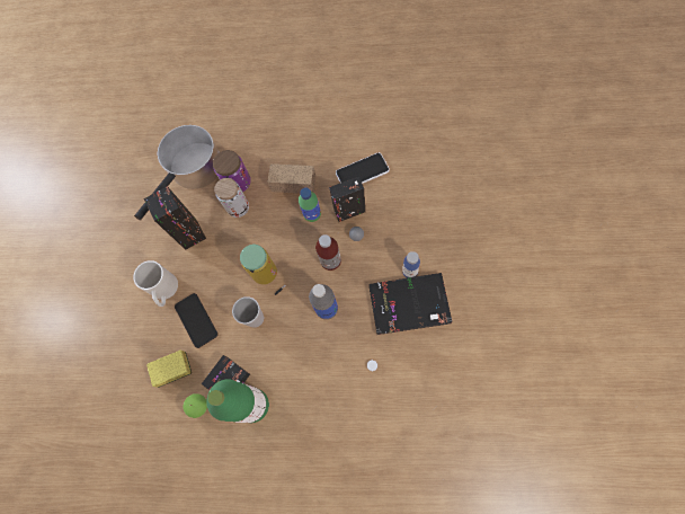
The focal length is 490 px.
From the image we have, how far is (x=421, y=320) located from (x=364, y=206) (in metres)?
0.36

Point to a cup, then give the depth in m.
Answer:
(248, 312), 1.364 m

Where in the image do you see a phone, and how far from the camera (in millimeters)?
(196, 320), 1368 millimeters

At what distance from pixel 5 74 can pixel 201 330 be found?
1.22m

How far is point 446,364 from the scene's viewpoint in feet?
4.22

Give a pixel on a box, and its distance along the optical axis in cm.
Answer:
[175,218], 128.8 cm

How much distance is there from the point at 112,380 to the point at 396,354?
0.78 m

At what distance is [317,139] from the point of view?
1546 millimetres

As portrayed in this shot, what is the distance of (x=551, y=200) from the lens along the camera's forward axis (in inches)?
55.87

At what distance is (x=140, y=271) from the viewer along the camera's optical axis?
1.34m

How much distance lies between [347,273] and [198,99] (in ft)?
2.58

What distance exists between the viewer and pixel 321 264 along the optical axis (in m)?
1.38

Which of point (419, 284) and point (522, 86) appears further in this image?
point (522, 86)

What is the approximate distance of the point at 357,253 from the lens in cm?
140.9

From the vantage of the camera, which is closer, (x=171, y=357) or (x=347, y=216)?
(x=171, y=357)

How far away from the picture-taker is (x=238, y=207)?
1418 millimetres

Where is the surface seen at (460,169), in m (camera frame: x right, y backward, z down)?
(0.351, -1.473, -0.261)

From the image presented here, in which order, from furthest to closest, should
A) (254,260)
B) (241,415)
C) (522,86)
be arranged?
1. (522,86)
2. (254,260)
3. (241,415)

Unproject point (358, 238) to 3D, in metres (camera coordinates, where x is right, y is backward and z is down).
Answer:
(0.046, -1.390, -0.053)

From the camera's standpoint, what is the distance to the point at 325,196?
147.7 cm
